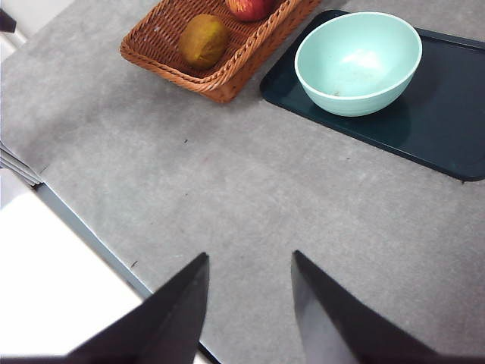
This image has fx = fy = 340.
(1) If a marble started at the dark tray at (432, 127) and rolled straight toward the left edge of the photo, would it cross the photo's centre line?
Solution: Yes.
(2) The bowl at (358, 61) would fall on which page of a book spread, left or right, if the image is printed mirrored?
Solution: Left.
